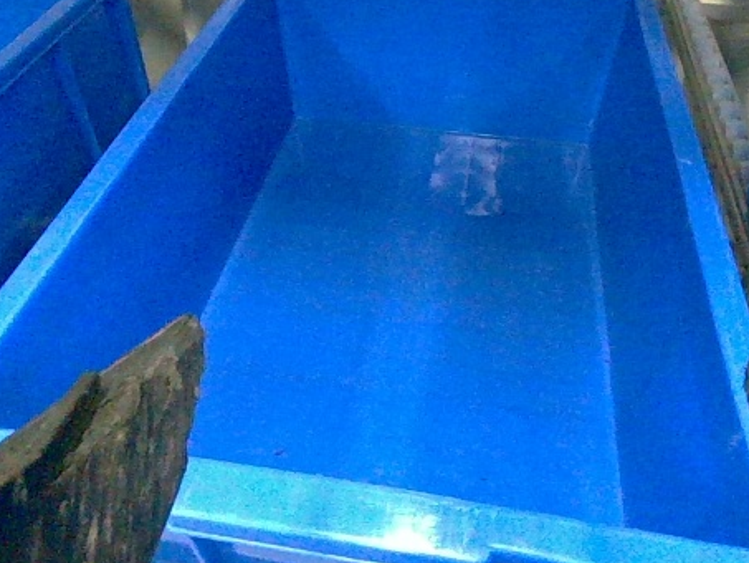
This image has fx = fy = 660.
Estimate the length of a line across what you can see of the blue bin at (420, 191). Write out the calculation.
True size ≈ 35.7 cm
Edges: (17, 273), (738, 275)
Size in the image = √((738 − 17)² + (275 − 273)²) = 721 px
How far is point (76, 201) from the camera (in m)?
0.366
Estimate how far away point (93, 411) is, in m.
0.083
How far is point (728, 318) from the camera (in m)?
0.308
